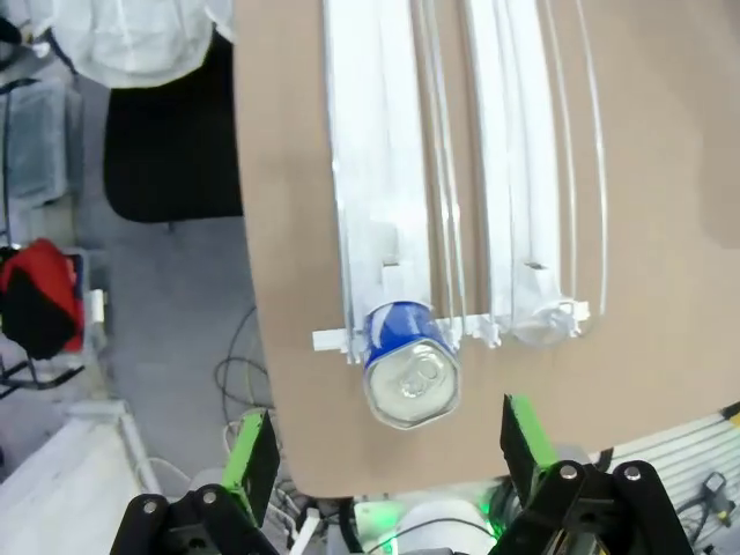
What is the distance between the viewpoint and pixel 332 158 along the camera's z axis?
0.318 m

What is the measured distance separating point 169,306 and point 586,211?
1.278 metres

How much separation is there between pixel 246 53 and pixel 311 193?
0.135 meters

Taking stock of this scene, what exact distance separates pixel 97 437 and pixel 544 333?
155.5 centimetres

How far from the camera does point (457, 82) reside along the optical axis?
1.008 ft

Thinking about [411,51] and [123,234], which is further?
[123,234]

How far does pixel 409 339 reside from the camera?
0.212 meters

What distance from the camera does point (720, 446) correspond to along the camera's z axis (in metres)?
0.586

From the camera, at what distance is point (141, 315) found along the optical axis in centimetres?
126.4

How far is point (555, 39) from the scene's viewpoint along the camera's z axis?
30.1 centimetres

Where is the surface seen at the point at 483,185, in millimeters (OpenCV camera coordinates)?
(86, -92, 325)

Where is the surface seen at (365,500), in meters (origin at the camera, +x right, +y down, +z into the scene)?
(-0.018, 0.284, 0.543)

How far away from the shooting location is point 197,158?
2.511 feet

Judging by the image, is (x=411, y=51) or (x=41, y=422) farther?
(x=41, y=422)

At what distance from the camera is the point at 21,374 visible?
3.965 ft

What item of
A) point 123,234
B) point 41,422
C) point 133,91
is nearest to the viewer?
point 133,91

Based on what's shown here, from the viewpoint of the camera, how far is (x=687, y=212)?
0.342 metres

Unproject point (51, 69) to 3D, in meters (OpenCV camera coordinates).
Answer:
(-1.179, -0.825, 1.003)

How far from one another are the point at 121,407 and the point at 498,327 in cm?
147.4

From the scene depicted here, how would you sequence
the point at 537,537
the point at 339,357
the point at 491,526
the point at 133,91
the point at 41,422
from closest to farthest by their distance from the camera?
the point at 537,537, the point at 339,357, the point at 491,526, the point at 133,91, the point at 41,422

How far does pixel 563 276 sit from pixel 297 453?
297 millimetres

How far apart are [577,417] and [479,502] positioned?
0.243 meters

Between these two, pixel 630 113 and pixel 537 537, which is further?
pixel 630 113
